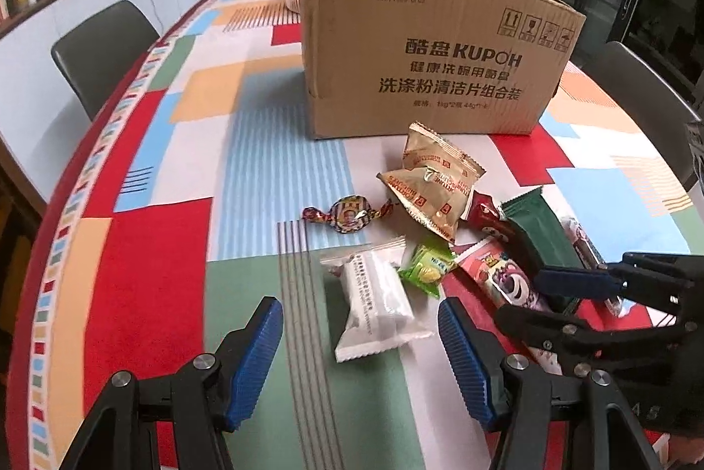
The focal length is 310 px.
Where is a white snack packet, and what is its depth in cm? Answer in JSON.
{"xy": [382, 322], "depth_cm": 14.4}
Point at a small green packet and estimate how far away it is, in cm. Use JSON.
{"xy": [431, 262], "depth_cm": 17.6}
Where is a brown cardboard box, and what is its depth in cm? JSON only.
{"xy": [448, 46], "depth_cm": 19.0}
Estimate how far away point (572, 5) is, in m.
1.063
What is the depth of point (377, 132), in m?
0.255
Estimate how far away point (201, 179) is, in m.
0.222
